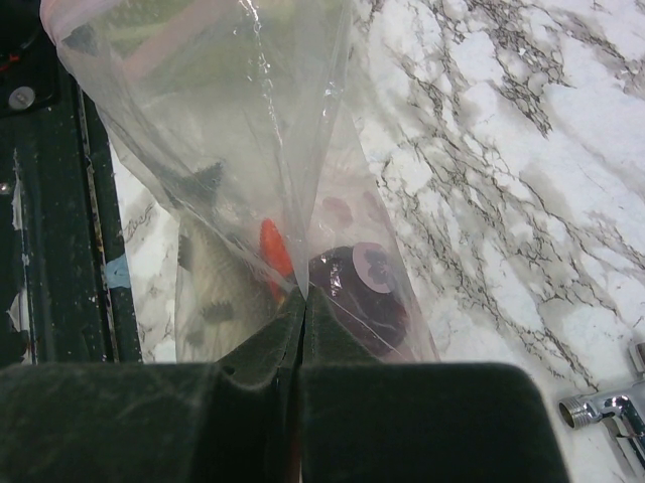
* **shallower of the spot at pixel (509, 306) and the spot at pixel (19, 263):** the spot at pixel (509, 306)
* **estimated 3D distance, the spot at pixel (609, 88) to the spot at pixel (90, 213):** 48.1 centimeters
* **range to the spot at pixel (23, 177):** 38.2 centimeters
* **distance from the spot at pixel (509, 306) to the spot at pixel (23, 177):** 45.6 centimeters
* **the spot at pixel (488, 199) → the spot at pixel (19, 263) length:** 41.5 centimeters
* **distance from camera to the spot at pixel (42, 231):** 36.3 centimeters
